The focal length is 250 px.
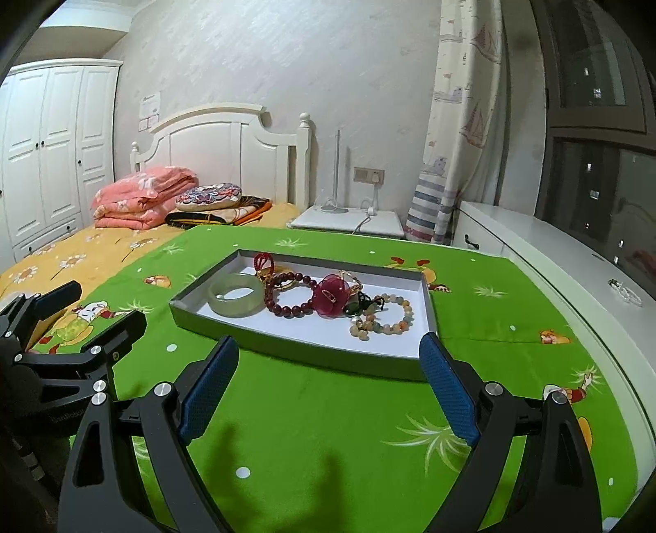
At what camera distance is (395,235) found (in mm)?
1098

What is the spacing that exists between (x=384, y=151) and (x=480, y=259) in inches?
41.25

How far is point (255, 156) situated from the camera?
1390 millimetres

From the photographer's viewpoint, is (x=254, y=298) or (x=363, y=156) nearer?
(x=254, y=298)

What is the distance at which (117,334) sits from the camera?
0.10 metres

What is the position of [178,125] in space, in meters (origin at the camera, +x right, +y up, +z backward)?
(-1.061, 1.023, -1.331)

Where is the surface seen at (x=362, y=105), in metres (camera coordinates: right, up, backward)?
(0.182, 0.934, -1.198)

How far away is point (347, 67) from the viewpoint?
43.57 inches

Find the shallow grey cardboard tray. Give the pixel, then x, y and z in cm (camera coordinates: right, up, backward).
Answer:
[304,350], at (-2.3, -7.1, -21.9)

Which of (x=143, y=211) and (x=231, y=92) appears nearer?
(x=143, y=211)

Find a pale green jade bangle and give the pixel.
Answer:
(236, 294)

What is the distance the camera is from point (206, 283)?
0.32m

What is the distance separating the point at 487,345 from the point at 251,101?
5.489ft

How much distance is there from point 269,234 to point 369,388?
42.0cm

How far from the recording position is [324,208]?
4.543 ft

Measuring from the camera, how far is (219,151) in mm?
1397

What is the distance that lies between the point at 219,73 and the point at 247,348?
1.81 meters

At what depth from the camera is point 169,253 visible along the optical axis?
442 mm

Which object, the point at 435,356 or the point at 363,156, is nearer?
the point at 435,356
